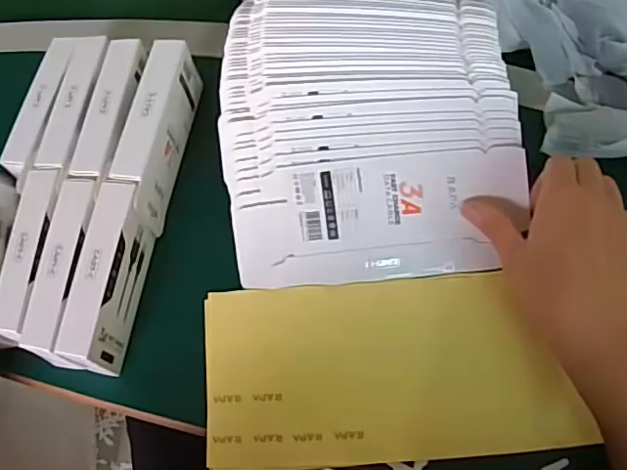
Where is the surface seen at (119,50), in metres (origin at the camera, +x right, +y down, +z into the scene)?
(-0.142, -0.145, 0.429)

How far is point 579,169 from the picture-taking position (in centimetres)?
36.0

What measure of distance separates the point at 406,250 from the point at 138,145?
196 millimetres

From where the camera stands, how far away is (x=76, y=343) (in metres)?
0.342

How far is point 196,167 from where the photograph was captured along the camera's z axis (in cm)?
44.9

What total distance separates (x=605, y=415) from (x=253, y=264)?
25.0 cm

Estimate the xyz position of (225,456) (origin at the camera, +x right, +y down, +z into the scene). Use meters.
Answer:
(-0.054, 0.142, 0.366)

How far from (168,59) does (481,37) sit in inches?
9.03

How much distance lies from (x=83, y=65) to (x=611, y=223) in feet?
1.259

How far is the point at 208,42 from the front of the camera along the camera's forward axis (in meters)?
0.492

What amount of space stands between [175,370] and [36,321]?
10.1cm

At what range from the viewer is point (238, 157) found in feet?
1.388

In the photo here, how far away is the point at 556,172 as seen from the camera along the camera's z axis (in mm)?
363

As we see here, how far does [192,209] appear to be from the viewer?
1.432ft

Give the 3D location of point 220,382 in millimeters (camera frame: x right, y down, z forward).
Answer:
(-61, 98, 388)

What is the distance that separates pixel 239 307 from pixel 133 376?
0.088 m

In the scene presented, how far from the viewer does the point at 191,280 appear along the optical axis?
414mm

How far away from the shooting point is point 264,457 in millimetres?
366
